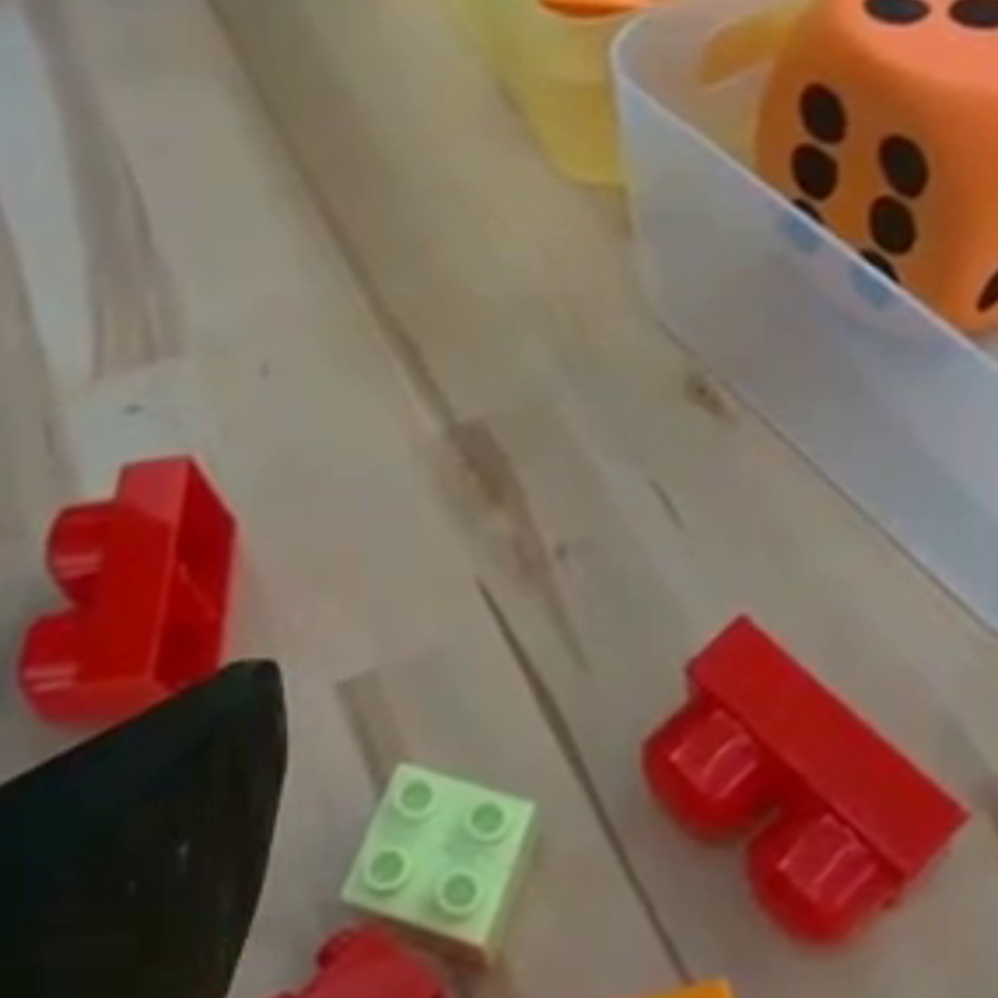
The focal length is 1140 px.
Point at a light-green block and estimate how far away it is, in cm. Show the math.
Position in the image: (439, 863)
Edge pixels: (368, 835), (518, 885)
Span in pixels = √((518 − 368)² + (885 − 835)²) = 158 px
Real span ≈ 3.3 cm
Distance = focal length × real span ÷ span in pixels = 1140 × 3.3 ÷ 158 = 23.8 cm
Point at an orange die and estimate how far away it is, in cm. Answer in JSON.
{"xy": [954, 113], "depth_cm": 27.5}
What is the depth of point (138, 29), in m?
0.45
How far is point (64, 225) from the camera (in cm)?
38.5
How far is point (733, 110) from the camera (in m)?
0.34
